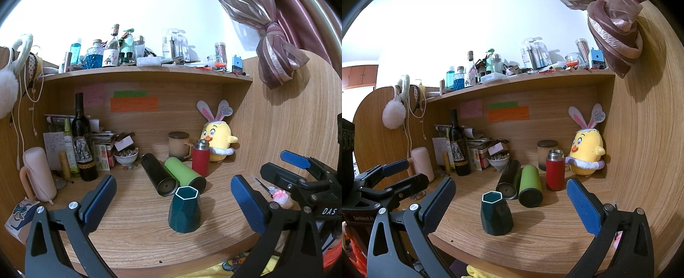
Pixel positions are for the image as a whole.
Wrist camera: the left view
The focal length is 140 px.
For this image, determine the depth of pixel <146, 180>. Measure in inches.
17.7

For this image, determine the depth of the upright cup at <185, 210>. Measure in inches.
9.2

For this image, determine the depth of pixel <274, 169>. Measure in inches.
4.3

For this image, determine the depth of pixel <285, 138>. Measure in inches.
12.1

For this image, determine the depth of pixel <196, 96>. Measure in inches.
24.3

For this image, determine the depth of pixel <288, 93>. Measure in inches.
11.0

